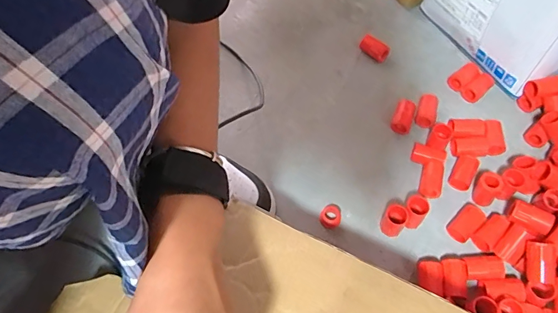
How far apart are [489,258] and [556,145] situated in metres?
0.175

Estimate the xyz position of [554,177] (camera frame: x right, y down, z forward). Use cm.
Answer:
(29.3, 2.2, 43.6)

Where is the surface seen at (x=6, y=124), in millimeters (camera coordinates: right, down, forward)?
(-67, -8, 102)

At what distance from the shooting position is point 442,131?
19.56 inches

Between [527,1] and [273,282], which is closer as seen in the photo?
[273,282]

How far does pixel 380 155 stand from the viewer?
0.515 meters

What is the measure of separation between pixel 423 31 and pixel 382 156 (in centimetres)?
22.8

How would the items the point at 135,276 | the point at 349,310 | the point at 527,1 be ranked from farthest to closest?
the point at 527,1 → the point at 349,310 → the point at 135,276

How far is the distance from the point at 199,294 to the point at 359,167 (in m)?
0.310

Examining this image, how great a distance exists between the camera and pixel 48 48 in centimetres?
10.3

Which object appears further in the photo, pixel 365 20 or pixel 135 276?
pixel 365 20

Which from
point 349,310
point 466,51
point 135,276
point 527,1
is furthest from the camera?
point 466,51

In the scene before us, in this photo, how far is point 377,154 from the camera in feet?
1.693

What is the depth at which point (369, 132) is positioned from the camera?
53.6 centimetres

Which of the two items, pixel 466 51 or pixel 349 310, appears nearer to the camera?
pixel 349 310

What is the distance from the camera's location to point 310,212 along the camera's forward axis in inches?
18.99

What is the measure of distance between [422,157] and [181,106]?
0.323 meters

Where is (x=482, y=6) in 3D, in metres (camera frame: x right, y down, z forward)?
(0.255, -0.188, 0.517)

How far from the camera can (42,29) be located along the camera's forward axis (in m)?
0.100

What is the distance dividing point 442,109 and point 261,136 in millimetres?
246

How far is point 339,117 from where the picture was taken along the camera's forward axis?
0.550 metres

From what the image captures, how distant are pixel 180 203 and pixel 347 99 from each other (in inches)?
14.09

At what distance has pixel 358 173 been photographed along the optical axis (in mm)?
503
